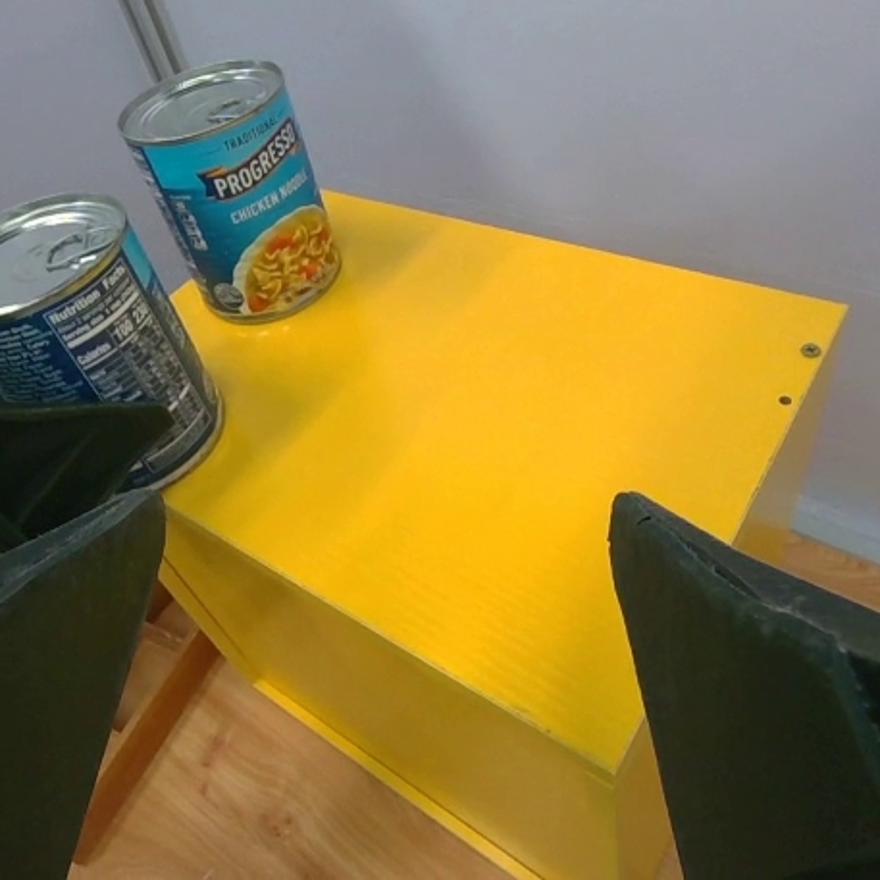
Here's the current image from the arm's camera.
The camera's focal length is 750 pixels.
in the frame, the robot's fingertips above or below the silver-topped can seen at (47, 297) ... Below
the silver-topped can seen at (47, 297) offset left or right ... Left: 12.7 centimetres
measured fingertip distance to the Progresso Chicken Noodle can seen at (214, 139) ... 25.6 centimetres
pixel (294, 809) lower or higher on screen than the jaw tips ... Lower
